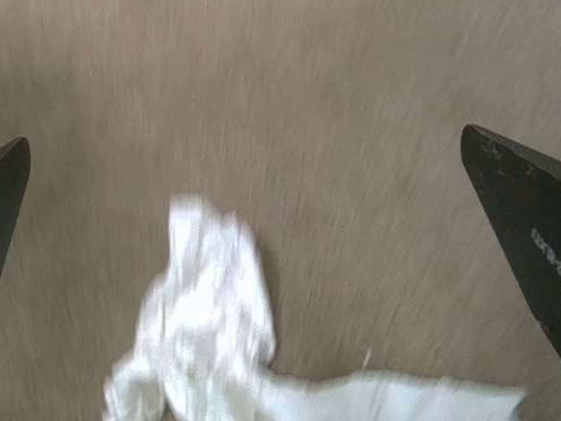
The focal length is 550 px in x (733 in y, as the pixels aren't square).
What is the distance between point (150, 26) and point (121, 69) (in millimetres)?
27

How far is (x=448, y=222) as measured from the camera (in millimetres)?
279

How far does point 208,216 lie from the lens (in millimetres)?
289

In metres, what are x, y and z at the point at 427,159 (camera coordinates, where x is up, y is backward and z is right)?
(0.020, -0.287, 0.073)

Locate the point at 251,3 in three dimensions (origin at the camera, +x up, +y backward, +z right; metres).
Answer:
(0.093, -0.323, -0.018)

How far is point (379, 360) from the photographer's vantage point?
10.38 inches

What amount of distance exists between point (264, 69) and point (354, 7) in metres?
0.058

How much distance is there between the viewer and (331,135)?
29.6 cm

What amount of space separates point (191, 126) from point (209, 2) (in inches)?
2.48

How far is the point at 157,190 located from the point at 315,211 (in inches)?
3.47

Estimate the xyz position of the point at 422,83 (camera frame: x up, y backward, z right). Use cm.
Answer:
(5.1, -29.8, 7.4)

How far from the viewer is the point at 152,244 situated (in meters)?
0.298

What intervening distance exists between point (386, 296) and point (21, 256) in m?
0.201

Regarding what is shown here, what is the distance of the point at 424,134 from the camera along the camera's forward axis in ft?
0.954

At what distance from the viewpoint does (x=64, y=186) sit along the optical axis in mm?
310

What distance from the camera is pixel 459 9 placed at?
30.9cm

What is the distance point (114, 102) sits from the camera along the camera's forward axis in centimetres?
31.7
